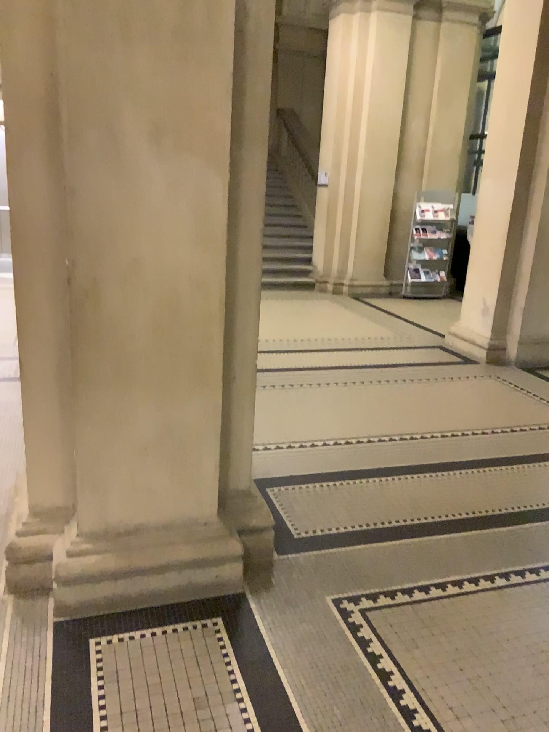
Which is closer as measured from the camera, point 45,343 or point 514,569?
point 45,343

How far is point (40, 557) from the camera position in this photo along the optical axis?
2.38 m

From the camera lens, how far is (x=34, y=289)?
7.09ft

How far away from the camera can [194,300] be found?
2.16m

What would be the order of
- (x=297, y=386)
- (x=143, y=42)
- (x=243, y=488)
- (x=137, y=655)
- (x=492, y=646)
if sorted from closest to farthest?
(x=143, y=42)
(x=137, y=655)
(x=492, y=646)
(x=243, y=488)
(x=297, y=386)

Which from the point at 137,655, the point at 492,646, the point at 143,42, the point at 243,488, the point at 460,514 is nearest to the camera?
the point at 143,42

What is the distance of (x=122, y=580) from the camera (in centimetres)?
231

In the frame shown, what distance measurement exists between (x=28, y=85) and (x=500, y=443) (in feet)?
11.3

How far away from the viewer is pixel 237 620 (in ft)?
7.46

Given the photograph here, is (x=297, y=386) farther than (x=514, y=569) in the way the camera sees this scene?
Yes

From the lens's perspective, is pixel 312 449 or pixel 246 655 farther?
pixel 312 449

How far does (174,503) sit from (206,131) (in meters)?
1.37

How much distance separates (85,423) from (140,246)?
669 millimetres

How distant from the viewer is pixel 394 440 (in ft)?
13.3

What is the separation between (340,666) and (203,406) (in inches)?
40.5

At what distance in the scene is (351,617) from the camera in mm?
2334

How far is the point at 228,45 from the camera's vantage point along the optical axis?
2080 mm

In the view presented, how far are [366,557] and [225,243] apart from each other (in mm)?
1514

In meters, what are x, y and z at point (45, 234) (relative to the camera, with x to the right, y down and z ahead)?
(-0.80, -0.43, 2.13)

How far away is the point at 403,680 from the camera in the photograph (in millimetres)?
2045

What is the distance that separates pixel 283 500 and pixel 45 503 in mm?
1254

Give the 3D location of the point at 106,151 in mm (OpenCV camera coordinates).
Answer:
(-538, -663, 1953)

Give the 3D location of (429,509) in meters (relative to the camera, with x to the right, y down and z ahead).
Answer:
(0.82, 0.79, 3.19)
